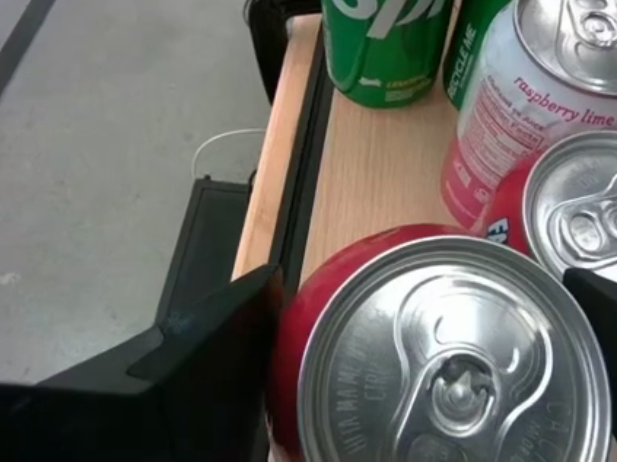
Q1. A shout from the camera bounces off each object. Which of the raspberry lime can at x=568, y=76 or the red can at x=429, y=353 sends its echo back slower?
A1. the raspberry lime can

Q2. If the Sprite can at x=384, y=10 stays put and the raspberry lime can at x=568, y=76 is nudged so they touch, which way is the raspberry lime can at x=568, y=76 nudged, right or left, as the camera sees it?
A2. left

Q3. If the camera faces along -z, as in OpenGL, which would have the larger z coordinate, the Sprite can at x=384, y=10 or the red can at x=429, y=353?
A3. the red can

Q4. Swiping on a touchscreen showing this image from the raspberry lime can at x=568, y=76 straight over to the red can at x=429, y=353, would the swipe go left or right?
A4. left

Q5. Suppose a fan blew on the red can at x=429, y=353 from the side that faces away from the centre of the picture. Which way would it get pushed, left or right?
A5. left

